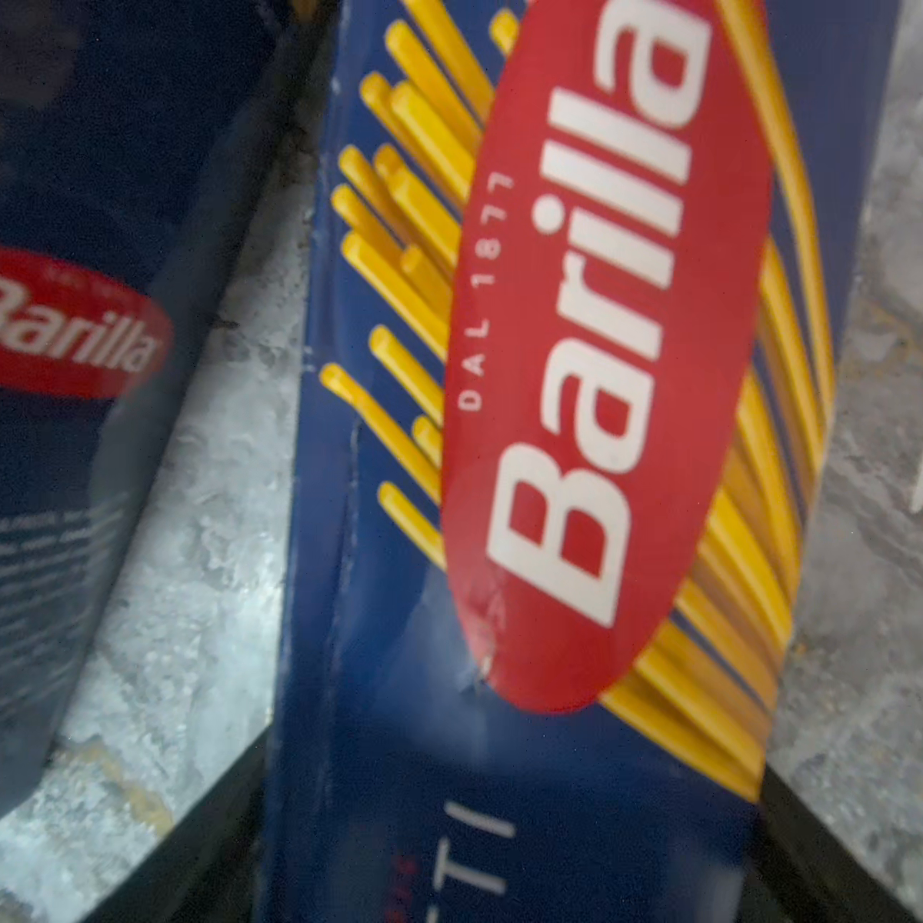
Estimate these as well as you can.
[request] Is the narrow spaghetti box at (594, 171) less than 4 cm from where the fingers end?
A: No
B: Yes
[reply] A
